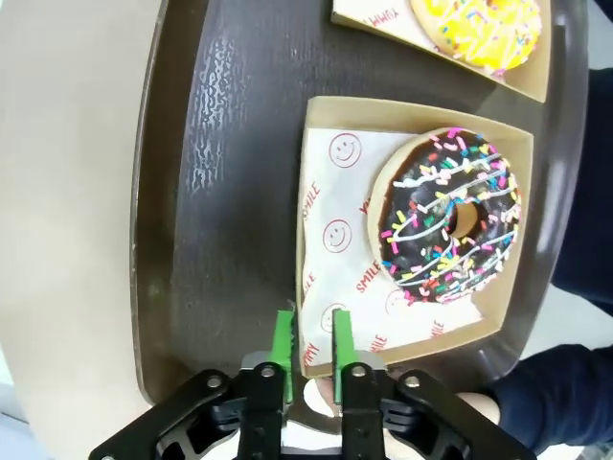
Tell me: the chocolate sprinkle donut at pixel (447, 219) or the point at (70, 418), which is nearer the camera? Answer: The chocolate sprinkle donut at pixel (447, 219)
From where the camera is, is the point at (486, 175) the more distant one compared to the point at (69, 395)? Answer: No
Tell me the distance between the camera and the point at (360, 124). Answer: 161 mm
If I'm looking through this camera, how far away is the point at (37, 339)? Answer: 367 mm
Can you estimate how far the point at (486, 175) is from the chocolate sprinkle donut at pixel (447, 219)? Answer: 32 mm
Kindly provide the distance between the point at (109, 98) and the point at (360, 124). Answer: 304 mm
